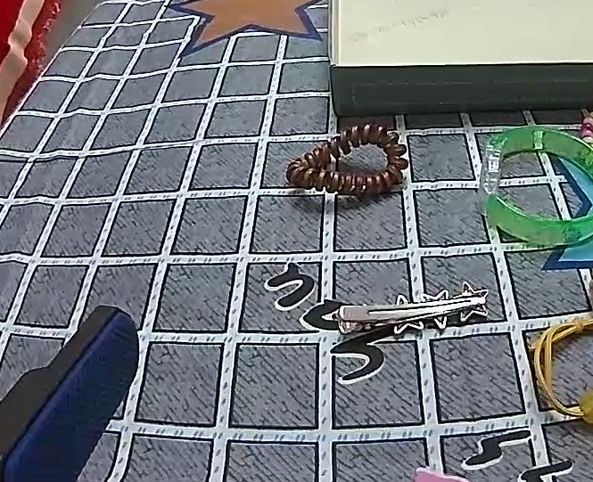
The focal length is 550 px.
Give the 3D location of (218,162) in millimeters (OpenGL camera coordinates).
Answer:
(-44, 43, -304)

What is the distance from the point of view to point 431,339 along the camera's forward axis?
218 millimetres

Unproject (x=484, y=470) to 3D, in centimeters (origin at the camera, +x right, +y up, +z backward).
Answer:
(6.4, -8.5, -17.8)

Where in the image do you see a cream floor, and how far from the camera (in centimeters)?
(531,22), 36.9 centimeters

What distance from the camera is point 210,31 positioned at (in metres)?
0.408

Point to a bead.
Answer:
[574,369]

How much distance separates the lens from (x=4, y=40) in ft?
2.986

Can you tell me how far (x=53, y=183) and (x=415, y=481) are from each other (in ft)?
0.843

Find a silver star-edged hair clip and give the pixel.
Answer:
(414, 313)

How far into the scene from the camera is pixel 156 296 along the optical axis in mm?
248

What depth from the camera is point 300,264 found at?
0.252 meters

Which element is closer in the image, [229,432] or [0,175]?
[229,432]

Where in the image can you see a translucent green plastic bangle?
(549, 186)

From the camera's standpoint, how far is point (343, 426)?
0.651 ft

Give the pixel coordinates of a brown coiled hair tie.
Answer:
[349, 161]

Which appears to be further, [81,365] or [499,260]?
[499,260]

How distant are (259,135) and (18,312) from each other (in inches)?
6.58

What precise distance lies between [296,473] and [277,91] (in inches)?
9.40

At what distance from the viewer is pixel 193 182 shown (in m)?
0.296

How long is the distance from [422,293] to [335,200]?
0.069m

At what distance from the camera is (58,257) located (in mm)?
272
